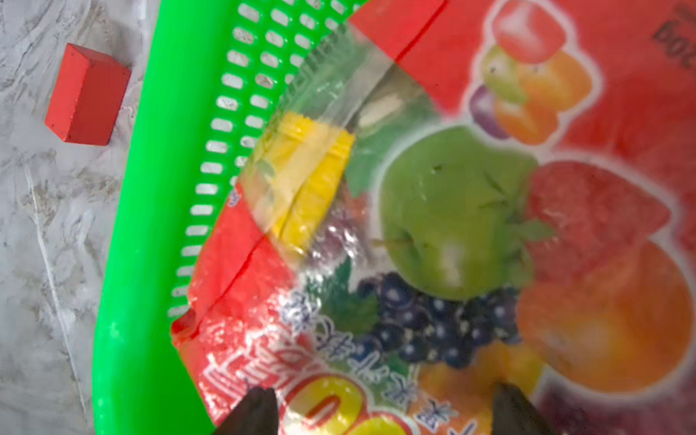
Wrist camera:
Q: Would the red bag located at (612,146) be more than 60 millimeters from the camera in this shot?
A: yes
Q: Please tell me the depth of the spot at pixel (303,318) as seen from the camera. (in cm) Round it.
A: Somewhere near 10 centimeters.
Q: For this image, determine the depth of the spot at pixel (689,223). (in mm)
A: Maybe 77 millimeters.
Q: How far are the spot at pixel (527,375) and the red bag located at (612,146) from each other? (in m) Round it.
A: Estimated: 0.05 meters.
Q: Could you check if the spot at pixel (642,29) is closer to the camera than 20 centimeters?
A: yes
